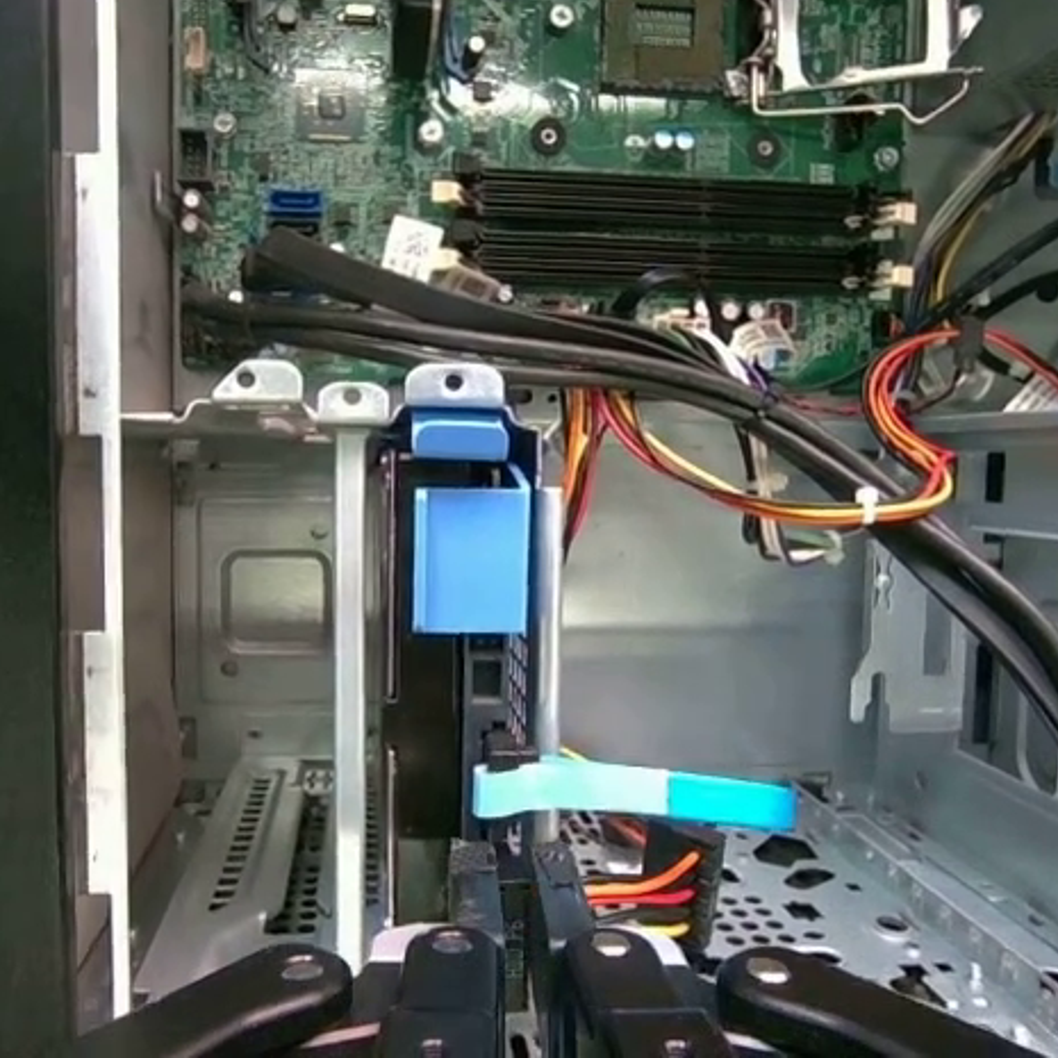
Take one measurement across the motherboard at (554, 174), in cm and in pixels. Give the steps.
Physical span ≈ 24.4 cm
Endpoints: (176, 174), (902, 174)
Span in the image = 902 − 176 = 726 px
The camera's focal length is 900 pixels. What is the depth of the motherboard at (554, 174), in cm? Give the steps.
Distance from the camera = focal length × physical span ÷ span in the image = 900 × 24.4 ÷ 726 = 30.2 cm
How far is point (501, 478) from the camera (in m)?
0.176
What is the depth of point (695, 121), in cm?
30.2
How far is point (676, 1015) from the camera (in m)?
0.091
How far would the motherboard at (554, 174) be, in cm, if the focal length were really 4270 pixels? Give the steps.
Distance from the camera = focal length × physical span ÷ span in the image = 4270 × 24.4 ÷ 726 = 143.5 cm
